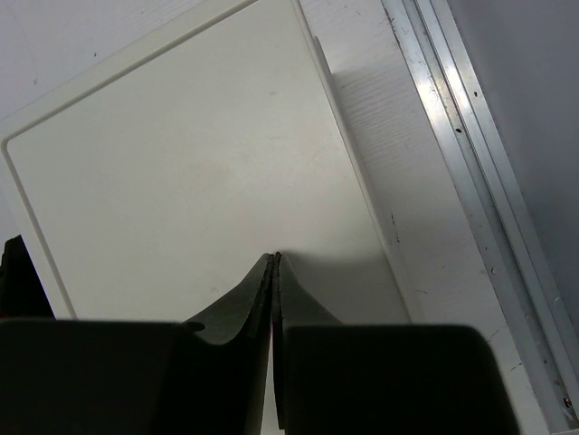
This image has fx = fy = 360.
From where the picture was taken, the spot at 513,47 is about 0.25 m away.
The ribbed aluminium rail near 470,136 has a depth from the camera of 0.29 m.
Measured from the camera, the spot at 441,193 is 0.28 m away.
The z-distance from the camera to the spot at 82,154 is 0.17 m.
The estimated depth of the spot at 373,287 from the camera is 0.14 m.
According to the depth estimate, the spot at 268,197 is 0.15 m from the camera.
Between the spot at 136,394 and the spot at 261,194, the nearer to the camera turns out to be the spot at 136,394.
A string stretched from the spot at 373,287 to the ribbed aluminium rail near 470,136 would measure 0.21 m.
